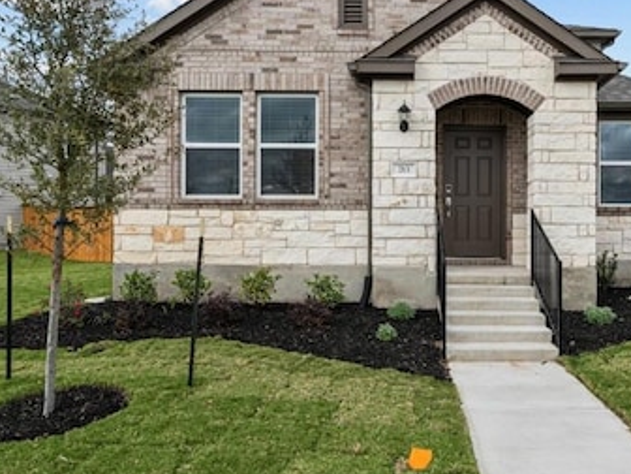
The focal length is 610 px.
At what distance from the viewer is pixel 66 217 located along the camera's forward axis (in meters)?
5.74

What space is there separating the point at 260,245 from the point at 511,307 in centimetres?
444

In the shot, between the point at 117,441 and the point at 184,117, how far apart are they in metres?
7.05

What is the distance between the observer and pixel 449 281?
9089mm

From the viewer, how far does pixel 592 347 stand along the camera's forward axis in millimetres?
7564

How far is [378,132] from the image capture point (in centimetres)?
951

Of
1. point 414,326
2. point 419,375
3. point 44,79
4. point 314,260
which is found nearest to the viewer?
point 44,79

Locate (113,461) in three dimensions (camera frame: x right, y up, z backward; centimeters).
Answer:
(-140, -159, -462)

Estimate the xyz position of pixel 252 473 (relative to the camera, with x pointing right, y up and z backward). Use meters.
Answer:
(-0.41, -1.62, -4.31)

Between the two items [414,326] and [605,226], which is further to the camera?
[605,226]

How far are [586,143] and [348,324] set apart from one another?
468 cm

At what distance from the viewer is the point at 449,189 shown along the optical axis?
34.6ft

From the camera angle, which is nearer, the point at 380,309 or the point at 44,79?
the point at 44,79

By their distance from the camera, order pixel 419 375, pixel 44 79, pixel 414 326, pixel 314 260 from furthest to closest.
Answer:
pixel 314 260
pixel 414 326
pixel 419 375
pixel 44 79

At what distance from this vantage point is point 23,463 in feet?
15.3

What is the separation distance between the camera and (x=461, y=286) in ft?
29.5

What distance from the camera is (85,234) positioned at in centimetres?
593

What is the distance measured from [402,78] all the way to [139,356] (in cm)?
548

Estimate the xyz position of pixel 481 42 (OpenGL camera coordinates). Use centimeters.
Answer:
(262, 307, -926)

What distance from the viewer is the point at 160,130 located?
583 centimetres

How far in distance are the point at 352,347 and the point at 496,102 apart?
17.0 feet

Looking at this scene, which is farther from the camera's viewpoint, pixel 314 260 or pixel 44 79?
pixel 314 260

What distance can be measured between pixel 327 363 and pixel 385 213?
3.07 metres
